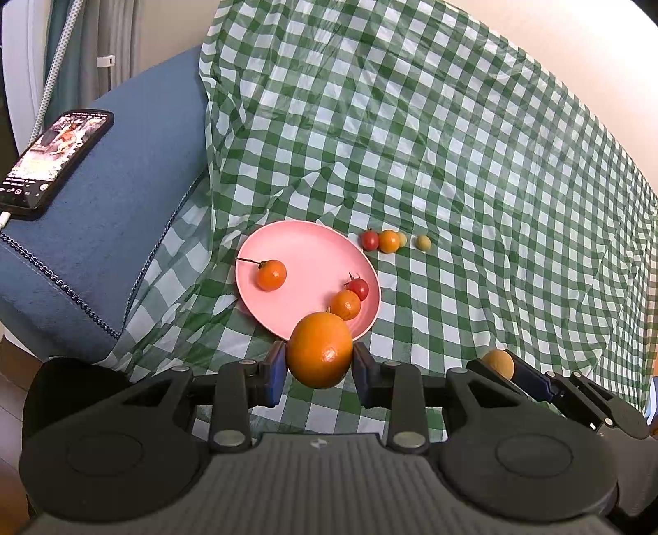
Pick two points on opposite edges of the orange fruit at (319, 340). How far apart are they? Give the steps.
Real size ≈ 3.8 cm
Edges: (318, 389), (321, 311)
Apparent size = √((321 − 318)² + (389 − 311)²) = 78 px
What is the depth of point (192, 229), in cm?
37.8
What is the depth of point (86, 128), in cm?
21.9
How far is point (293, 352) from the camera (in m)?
0.136
